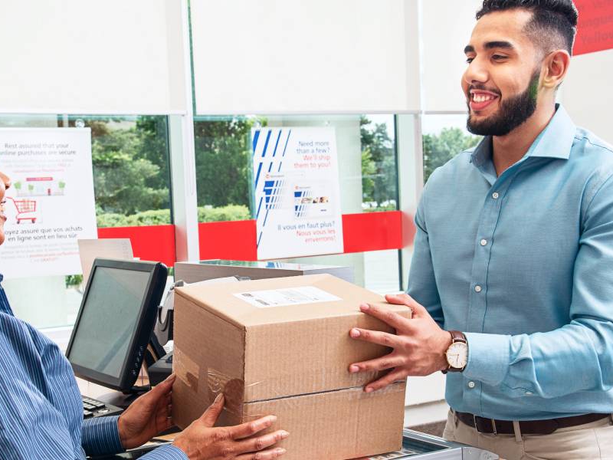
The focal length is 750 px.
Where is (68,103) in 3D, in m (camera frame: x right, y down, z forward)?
(-1.20, -0.64, 3.73)

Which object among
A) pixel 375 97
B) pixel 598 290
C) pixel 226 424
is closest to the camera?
pixel 226 424

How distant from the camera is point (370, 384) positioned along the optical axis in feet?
4.03

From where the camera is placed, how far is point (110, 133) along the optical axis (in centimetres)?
403

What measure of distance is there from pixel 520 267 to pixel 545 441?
14.0 inches

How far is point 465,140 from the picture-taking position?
16.9ft

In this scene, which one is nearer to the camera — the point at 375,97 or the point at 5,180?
the point at 5,180

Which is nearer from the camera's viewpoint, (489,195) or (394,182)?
(489,195)

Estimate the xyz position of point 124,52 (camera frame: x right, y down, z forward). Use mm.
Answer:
(-944, -922, 3851)

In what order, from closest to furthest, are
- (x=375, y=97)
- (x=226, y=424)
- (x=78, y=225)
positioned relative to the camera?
(x=226, y=424) < (x=78, y=225) < (x=375, y=97)

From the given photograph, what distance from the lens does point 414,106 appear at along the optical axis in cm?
485

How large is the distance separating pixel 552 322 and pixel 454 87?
140 inches

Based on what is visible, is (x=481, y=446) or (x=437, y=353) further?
(x=481, y=446)

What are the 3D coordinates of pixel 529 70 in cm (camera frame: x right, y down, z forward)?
(47, -34, 165)

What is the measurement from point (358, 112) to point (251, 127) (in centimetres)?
68

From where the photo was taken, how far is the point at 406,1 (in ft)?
15.7

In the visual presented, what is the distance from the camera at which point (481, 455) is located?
1462 millimetres

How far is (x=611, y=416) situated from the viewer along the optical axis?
1.61m

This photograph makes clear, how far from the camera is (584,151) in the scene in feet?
5.37

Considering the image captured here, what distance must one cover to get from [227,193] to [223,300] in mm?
3147

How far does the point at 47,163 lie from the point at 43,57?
55 centimetres

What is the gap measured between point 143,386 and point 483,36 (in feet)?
4.57

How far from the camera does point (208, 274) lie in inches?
86.9
